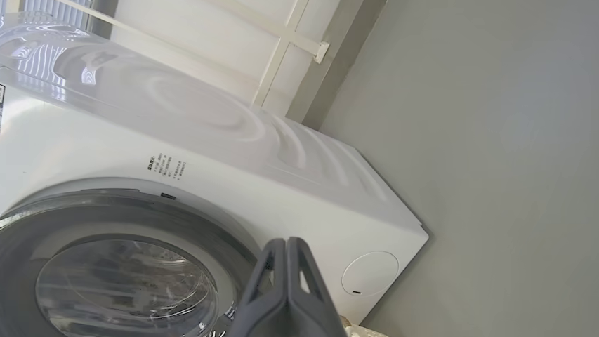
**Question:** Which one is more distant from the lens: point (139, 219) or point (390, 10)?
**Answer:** Point (390, 10)

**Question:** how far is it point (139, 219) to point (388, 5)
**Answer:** Roughly 963 millimetres

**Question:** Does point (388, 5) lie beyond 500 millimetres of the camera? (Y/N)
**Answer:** Y

